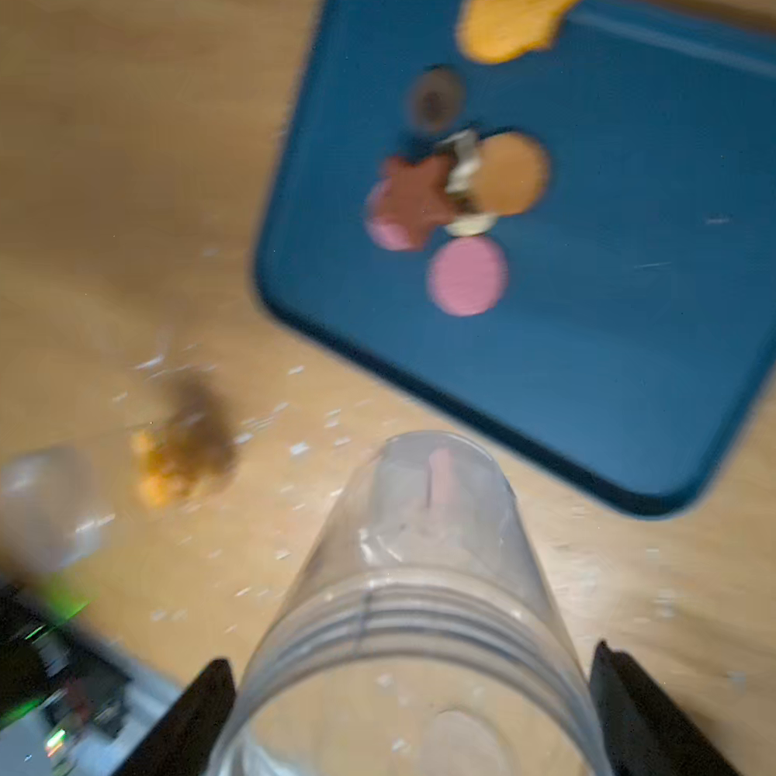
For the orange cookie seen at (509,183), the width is 38 millimeters.
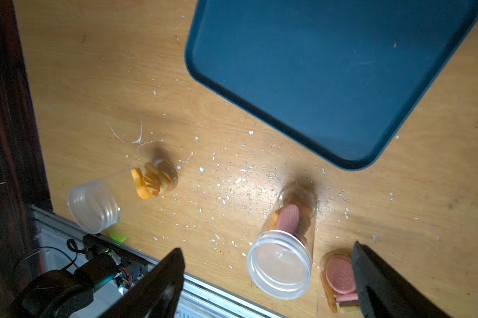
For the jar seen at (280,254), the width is 62 millimeters.
